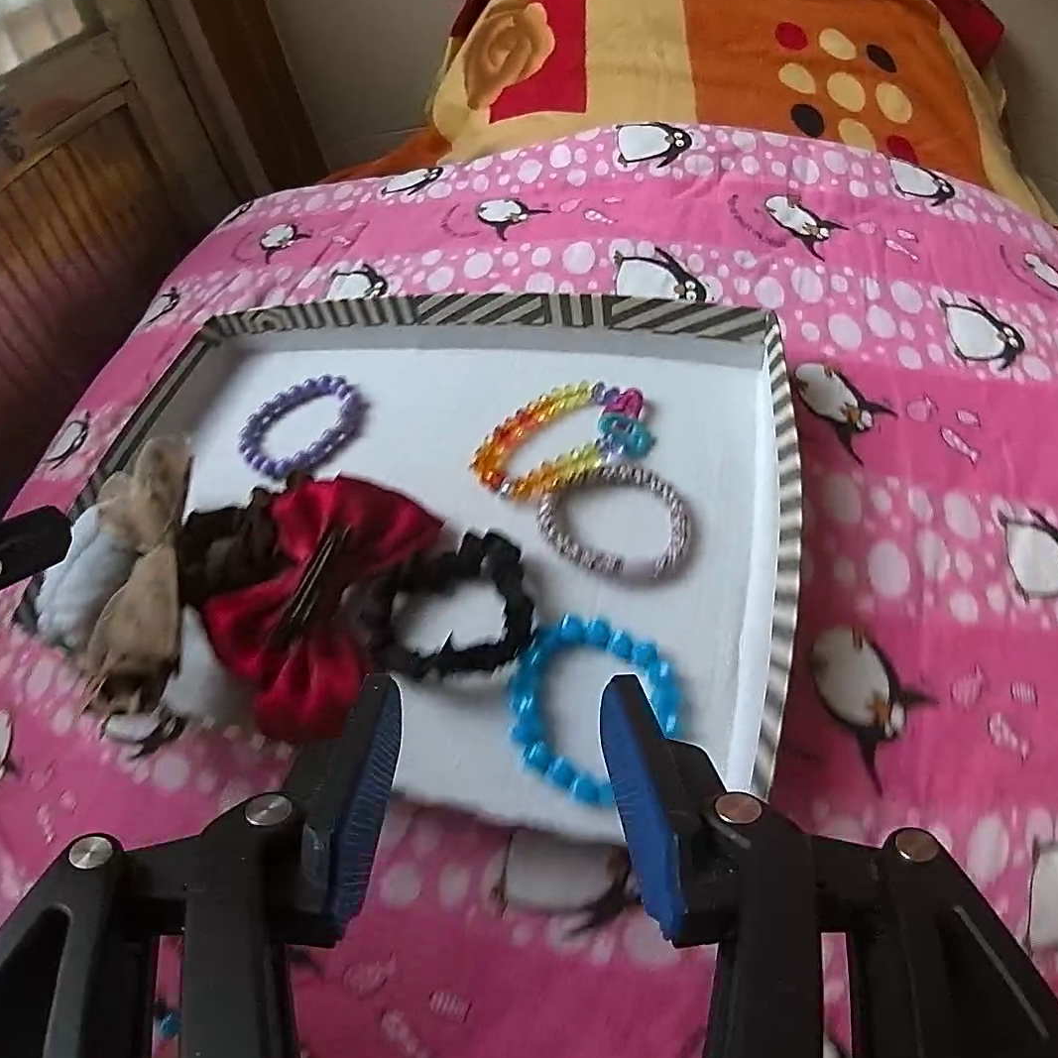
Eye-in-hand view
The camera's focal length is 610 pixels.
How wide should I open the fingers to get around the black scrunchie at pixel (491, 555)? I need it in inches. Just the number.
2.4
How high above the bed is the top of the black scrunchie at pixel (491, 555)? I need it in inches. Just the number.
0.6
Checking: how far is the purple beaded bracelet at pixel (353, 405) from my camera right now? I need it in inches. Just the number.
11.8
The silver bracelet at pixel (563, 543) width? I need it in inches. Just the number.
2.3
